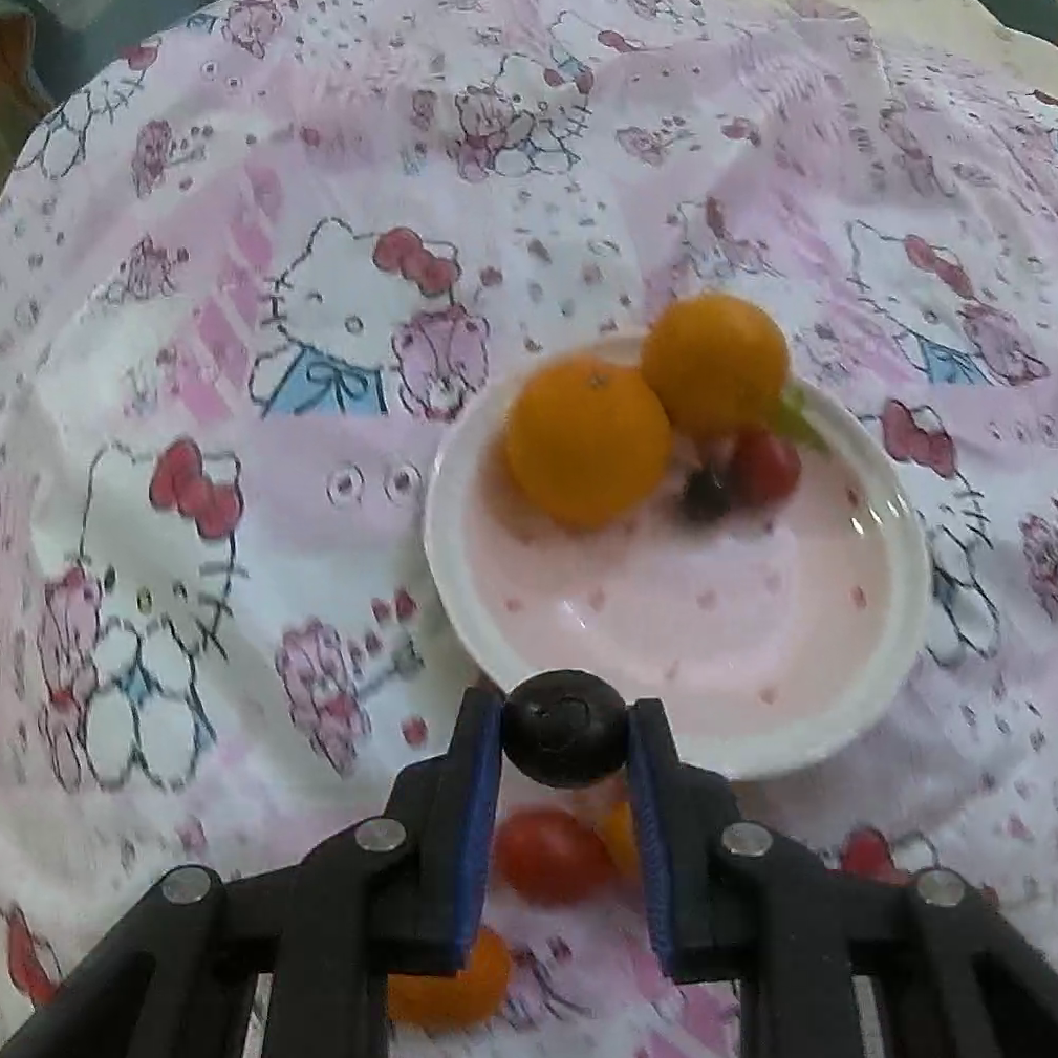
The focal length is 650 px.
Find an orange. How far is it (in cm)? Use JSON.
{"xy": [587, 435], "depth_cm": 22.3}
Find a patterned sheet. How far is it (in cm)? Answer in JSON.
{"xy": [418, 166], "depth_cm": 32.6}
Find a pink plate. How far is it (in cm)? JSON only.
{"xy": [774, 629], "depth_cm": 24.2}
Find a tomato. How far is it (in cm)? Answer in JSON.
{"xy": [546, 851], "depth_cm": 18.4}
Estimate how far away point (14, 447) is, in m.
0.234
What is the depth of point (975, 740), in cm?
21.9
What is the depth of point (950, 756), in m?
0.216
